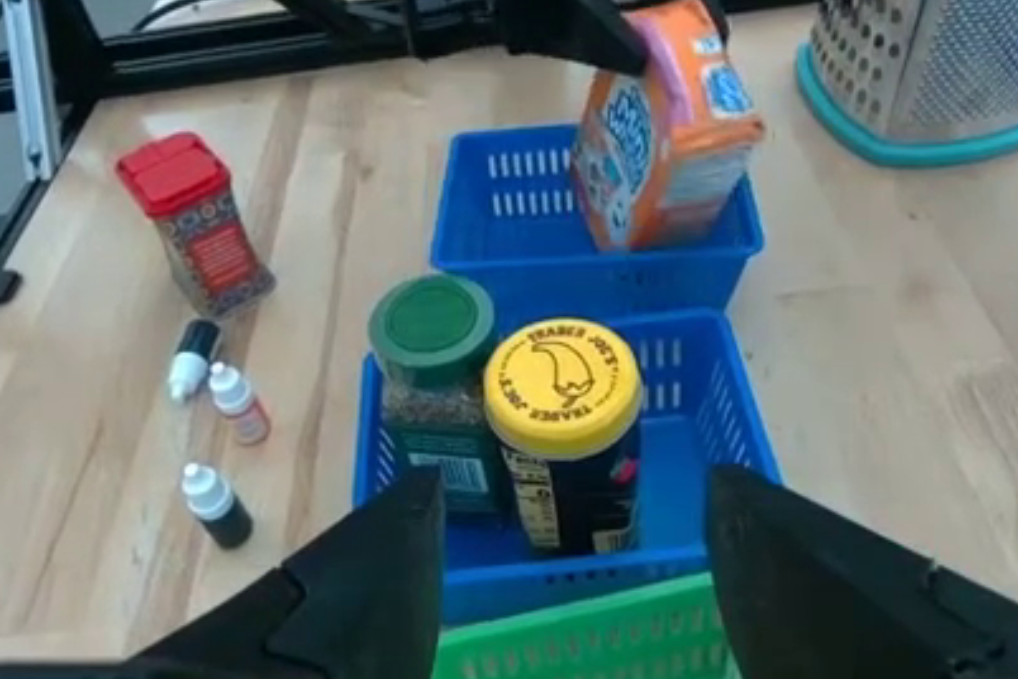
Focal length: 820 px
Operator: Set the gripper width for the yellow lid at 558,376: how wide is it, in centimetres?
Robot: roughly 4.8 centimetres
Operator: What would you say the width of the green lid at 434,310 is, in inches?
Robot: My estimate is 1.7 inches.
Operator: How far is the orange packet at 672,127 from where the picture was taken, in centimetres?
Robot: The camera is 30.3 centimetres from the orange packet at 672,127.
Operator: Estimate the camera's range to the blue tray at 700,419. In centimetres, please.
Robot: The depth is 35.9 centimetres.
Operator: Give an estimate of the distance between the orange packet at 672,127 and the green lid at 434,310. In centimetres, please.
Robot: About 11.2 centimetres.
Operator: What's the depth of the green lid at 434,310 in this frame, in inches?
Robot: Maybe 11.3 inches.
